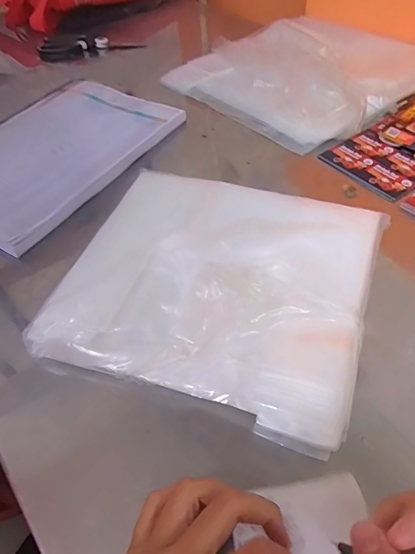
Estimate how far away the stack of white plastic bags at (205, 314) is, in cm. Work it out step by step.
Edges: (27, 327), (355, 389)
True size: about 28.1 cm
Apparent size = sqrt((355 - 27)^2 + (389 - 327)^2) = 334 px
Focal length: about 380 px
Distance from the camera = focal length * true size / apparent size = 380 * 28.1 / 334 = 32.0 cm
